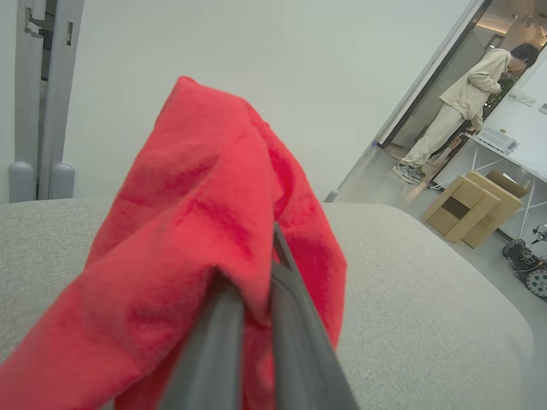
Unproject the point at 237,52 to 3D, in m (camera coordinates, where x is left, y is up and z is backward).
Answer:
(0.073, 0.318, -0.573)

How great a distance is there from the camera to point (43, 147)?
0.486 metres

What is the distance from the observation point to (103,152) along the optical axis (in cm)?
55.9

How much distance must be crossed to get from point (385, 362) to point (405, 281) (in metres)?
0.230

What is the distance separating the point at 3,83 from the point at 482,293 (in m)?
1.048

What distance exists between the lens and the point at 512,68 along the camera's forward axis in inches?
114.82

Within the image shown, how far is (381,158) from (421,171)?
1.606 feet

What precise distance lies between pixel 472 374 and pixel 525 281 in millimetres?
2803

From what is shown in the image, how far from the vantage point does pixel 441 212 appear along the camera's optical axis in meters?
2.429

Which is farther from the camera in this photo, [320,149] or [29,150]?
[320,149]

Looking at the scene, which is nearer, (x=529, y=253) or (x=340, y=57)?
(x=340, y=57)

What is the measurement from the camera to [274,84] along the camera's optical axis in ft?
2.216

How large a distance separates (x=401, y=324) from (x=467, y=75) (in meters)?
3.291

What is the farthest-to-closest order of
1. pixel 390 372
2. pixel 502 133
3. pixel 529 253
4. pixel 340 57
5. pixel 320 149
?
pixel 502 133 > pixel 529 253 > pixel 320 149 > pixel 340 57 > pixel 390 372

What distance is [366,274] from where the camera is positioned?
0.491 meters

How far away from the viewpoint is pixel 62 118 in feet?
1.564

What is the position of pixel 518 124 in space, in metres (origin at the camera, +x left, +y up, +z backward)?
(-2.509, 0.821, -3.007)

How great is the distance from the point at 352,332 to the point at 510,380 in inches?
12.87

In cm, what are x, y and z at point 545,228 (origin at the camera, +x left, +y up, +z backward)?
(-248.6, -21.1, -269.3)

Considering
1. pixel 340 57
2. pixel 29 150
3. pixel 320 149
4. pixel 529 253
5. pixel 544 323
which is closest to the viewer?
pixel 29 150

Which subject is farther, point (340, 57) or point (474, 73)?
point (474, 73)

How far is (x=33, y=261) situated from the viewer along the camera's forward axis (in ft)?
0.783

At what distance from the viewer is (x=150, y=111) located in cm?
55.6
